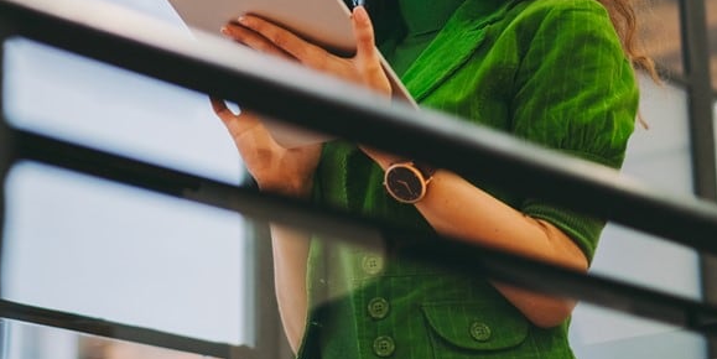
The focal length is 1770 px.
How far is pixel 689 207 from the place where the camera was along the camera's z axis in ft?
3.62

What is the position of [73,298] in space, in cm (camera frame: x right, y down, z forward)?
(-17, 7, 104)

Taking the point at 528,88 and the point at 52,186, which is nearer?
the point at 52,186

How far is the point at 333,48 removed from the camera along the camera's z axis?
4.69 feet

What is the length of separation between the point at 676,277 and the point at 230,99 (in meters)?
4.49

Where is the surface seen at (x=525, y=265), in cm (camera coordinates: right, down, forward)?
(10, 5, 108)

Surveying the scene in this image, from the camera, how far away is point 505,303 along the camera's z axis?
1.24 m

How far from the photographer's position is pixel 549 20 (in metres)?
1.49

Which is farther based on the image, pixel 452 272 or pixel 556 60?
pixel 556 60

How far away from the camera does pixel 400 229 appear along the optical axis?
0.97 metres

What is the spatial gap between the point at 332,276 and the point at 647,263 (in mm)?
4018

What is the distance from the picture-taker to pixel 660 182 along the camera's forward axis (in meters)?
5.17

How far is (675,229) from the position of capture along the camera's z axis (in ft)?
3.61

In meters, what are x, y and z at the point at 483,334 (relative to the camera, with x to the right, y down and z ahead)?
(0.09, 0.11, 1.30)

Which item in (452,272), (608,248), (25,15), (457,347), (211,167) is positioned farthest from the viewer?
(608,248)

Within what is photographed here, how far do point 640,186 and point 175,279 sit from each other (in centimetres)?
50

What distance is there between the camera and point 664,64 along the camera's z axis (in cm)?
525

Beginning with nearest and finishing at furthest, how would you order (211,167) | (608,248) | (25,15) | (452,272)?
(25,15) < (211,167) < (452,272) < (608,248)

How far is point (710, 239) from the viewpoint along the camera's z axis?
3.73 ft

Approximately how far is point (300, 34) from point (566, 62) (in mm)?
219

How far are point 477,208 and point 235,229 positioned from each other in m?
0.39

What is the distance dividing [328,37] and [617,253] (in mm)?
3628

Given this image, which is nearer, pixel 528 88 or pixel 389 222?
pixel 389 222
